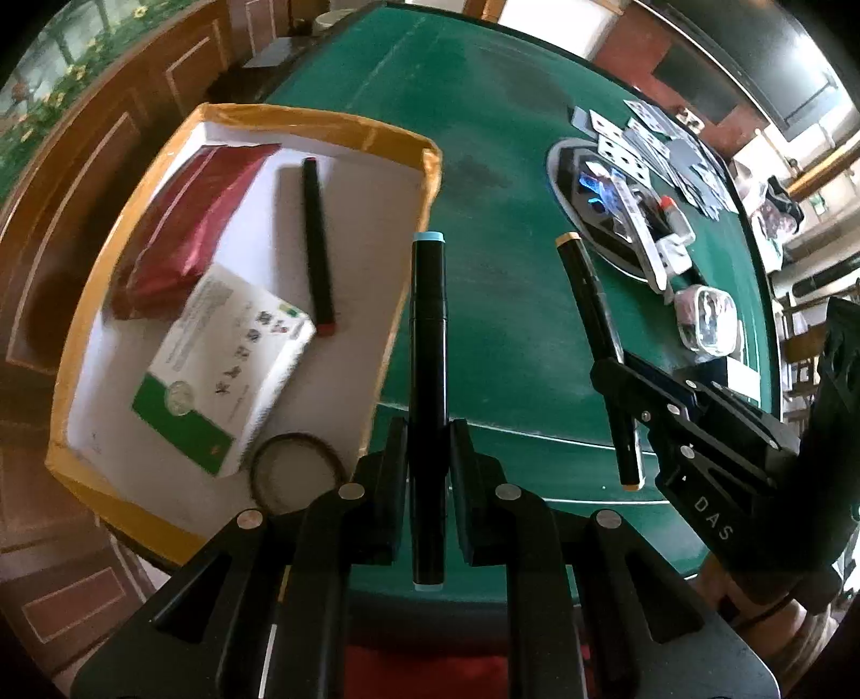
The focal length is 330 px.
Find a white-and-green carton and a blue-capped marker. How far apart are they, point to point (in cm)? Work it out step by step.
White-and-green carton: at (226, 371), depth ≈ 14.8 cm
Blue-capped marker: at (429, 377), depth ≈ 11.7 cm
Difference in the image plane ≈ 10.3 cm
Depth difference = 14.8 - 11.7 = 3.1 cm
Straight-line distance = sqrt(difference in the image plane^2 + depth difference^2) = sqrt(10.3^2 + 3.1^2) = 10.8 cm
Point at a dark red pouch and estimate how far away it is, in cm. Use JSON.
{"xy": [188, 226], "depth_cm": 17.7}
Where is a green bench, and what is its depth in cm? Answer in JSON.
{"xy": [511, 188], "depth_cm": 29.0}
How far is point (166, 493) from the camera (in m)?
0.16
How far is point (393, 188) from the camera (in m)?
0.24
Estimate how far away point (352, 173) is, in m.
0.24
